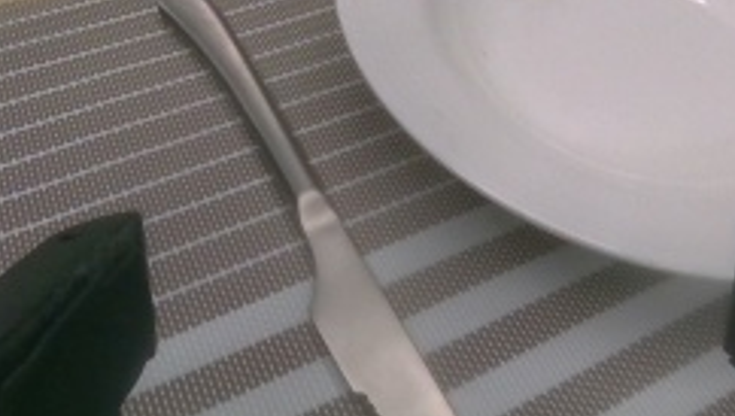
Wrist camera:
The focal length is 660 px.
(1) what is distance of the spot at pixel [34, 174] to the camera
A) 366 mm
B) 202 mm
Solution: B
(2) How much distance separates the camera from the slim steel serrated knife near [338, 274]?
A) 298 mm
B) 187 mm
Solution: B
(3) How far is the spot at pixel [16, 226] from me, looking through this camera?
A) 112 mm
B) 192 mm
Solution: B
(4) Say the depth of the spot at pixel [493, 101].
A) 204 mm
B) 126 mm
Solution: A
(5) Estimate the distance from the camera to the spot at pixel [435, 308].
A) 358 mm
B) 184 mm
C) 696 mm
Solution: B
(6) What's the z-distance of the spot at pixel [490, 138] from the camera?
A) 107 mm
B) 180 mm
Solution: B
